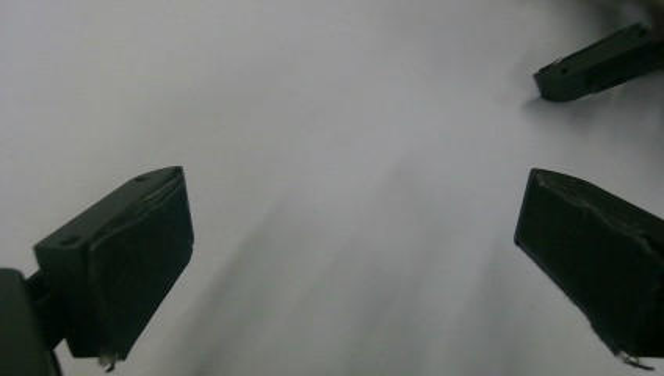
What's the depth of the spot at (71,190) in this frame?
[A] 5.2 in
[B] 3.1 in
A
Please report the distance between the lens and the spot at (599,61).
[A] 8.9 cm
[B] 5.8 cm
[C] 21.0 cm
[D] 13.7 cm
D
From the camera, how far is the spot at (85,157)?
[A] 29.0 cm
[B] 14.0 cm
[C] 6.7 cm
B
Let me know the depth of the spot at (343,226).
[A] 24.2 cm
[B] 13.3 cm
B
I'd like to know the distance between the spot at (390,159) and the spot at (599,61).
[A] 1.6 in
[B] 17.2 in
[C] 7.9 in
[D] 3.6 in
D
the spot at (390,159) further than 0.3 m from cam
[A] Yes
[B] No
B
